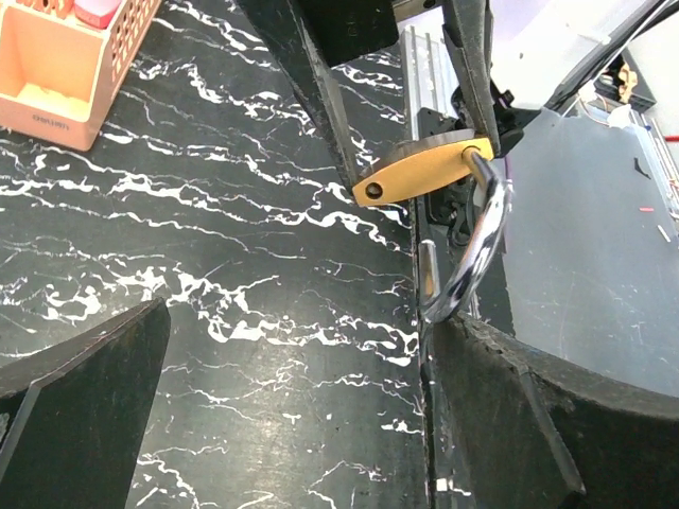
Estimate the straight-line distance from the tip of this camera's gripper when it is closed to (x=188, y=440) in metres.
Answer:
0.261

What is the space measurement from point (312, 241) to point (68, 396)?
41.0cm

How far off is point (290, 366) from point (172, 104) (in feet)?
1.041

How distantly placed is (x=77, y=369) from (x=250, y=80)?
54.3 cm

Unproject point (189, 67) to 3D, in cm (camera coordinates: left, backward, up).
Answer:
(18.1, -53.9, 22.5)

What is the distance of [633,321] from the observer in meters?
0.649

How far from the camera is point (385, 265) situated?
51.6 centimetres

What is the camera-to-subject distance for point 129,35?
0.475 metres

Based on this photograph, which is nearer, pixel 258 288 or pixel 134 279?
pixel 134 279

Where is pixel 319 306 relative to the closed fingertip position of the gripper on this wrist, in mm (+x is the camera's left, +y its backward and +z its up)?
(6, -309, -33)

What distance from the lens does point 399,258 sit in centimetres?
52.9

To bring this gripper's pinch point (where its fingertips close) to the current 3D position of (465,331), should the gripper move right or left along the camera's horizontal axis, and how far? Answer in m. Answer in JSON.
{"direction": "right", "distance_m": 0.047}

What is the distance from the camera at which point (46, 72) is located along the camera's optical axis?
424 millimetres

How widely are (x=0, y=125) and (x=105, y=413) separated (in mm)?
436

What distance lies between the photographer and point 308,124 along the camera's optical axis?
0.573m

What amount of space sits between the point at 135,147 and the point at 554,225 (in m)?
0.566

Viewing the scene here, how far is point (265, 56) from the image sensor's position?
1.973ft

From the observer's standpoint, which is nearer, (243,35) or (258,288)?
(258,288)

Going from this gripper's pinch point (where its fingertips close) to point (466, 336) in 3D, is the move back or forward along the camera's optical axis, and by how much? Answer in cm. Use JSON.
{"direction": "back", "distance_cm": 2.6}

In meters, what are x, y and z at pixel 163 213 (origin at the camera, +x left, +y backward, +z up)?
(0.171, -0.435, 0.040)

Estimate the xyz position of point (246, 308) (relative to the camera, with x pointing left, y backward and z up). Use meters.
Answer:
(0.087, -0.424, -0.050)

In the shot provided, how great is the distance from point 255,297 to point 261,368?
0.068 meters

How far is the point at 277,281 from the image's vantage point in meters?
0.451

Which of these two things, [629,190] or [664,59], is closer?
[629,190]

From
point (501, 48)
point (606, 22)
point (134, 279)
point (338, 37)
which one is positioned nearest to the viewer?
point (338, 37)

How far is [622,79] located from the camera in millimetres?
2456

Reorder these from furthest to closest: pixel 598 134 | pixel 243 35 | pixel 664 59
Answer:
pixel 664 59 > pixel 598 134 > pixel 243 35
